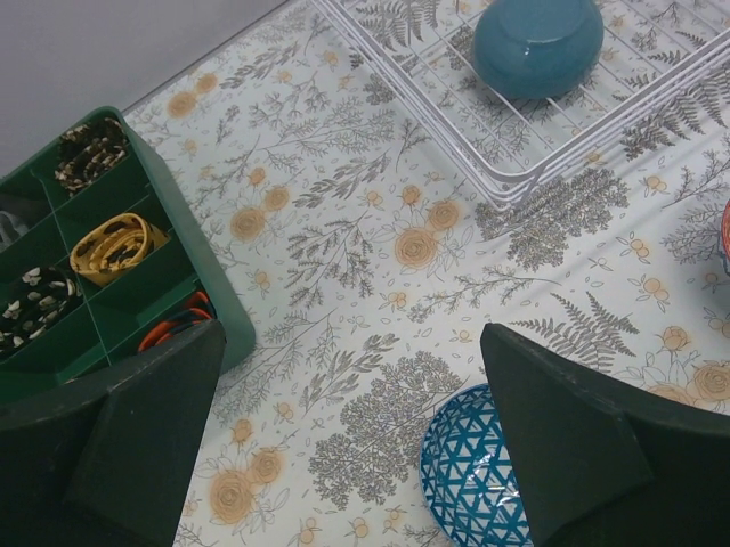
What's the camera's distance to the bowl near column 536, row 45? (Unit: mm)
377
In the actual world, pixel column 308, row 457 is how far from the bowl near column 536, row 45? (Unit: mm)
406
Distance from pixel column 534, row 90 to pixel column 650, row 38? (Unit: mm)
141
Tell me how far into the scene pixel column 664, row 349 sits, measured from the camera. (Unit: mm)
347
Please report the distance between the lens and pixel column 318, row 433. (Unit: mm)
394
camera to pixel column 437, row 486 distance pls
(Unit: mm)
321
